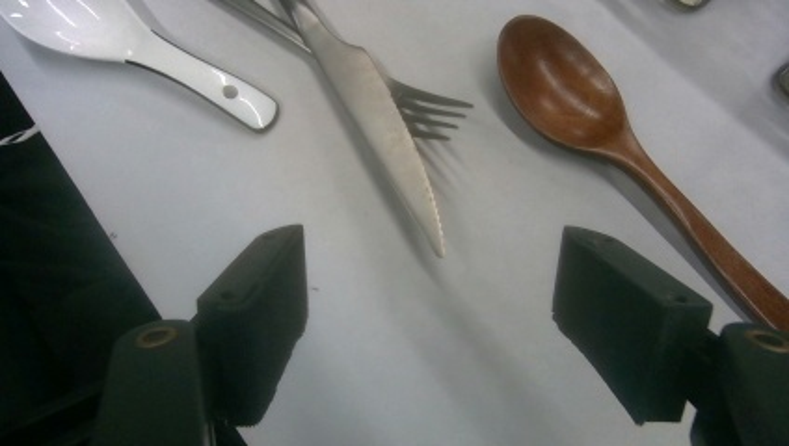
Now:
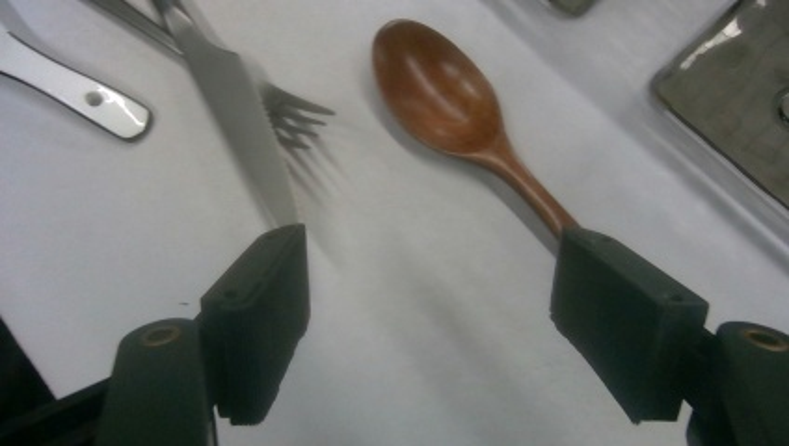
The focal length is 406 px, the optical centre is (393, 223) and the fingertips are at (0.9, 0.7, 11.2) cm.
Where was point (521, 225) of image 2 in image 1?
[642, 218]
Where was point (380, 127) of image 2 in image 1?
[499, 120]
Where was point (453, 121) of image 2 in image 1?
[574, 116]
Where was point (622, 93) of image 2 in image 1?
[742, 89]
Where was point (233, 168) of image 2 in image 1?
[357, 159]
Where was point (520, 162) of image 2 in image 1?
[645, 157]
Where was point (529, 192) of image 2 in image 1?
[654, 186]
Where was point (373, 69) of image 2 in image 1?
[498, 64]
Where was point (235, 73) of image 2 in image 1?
[364, 67]
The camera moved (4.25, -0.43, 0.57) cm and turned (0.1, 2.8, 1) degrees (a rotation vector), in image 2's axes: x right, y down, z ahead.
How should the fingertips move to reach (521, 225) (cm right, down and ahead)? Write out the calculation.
Same point in image 1: (642, 218)
Lens distortion: small
With the camera's turn undone = (642, 218) rotated by (-0.1, -2.8, -1) degrees = (615, 215)
Shift in x = 615 - 521 = 94 px
Pixels from centre = 615 - 393 = 222 px
Depth = (focal length * move right - pixels from centre * move ahead) / shift = (406 * 4.25 - 222 * 0.57) / 94 = (1725.5 - 126.54) / 94 = 1598.96 / 94 = 17.0 cm
Right of the camera = (x - centre x) * depth / focal length = (521 - 393) * 17.0 / 406 = 5.4 cm
Down from the camera = (y - centre y) * depth / focal length = (225 - 223) * 17.0 / 406 = 0.1 cm
Offset = (right, down, depth) - fingertips = (5.4, 0.1, 17.0) - (0.9, 0.7, 11.2) = (4.5, -0.6, 5.8) cm
Between the fingers? no
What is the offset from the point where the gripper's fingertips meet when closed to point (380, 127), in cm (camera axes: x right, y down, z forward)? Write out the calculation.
Same point in image 1: (499, 120)
Lens distortion: small
With the camera's turn undone = (499, 120) rotated by (-0.1, -2.8, -1) degrees = (476, 120)
Shift in x = 476 - 380 = 96 px
Pixels from centre = 476 - 393 = 83 px
Depth = (focal length * move right - pixels from centre * move ahead) / shift = (406 * 4.25 - 83 * 0.57) / 96 = (1725.5 - 47.31) / 96 = 1678.19 / 96 = 17.5 cm
Right of the camera = (x - centre x) * depth / focal length = (380 - 393) * 17.5 / 406 = -0.6 cm
Down from the camera = (y - centre y) * depth / focal length = (127 - 223) * 17.5 / 406 = -4.1 cm
Offset = (right, down, depth) - fingertips = (-0.6, -4.1, 17.5) - (0.9, 0.7, 11.2) = (-1.5, -4.8, 6.3) cm
Between the fingers? no
